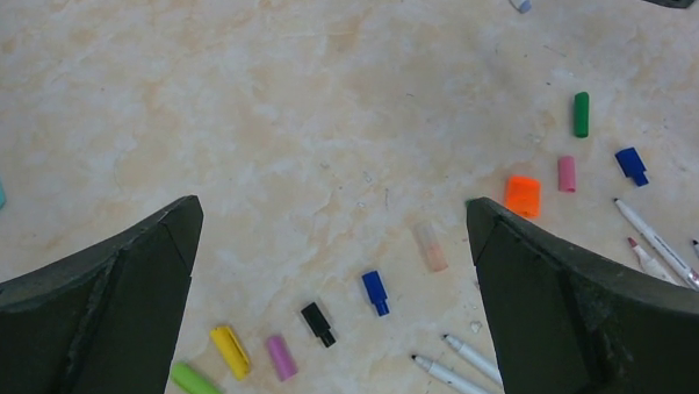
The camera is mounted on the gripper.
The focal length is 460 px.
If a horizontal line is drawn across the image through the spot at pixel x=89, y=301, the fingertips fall above it.
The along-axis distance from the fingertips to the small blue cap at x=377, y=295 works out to 6 cm.
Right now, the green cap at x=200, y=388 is 25 cm from the gripper tips.
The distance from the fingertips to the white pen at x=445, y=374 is 24 cm.
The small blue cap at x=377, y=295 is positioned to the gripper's right.
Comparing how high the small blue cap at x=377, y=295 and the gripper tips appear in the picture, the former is lower.
